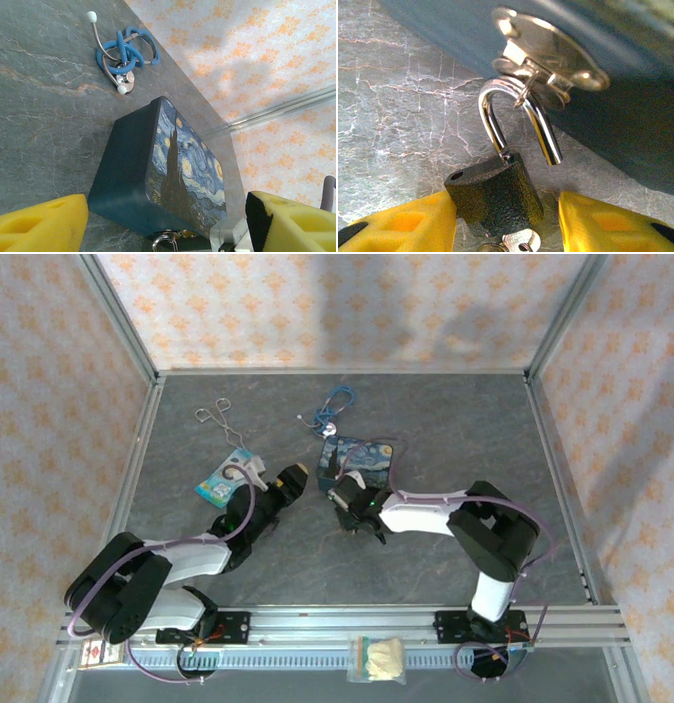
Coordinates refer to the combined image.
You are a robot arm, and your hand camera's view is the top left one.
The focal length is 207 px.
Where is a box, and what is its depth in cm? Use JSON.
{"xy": [131, 173], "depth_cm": 17.8}
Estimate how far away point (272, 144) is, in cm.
78.1
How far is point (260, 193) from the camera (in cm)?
8.6
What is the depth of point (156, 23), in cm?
50.5
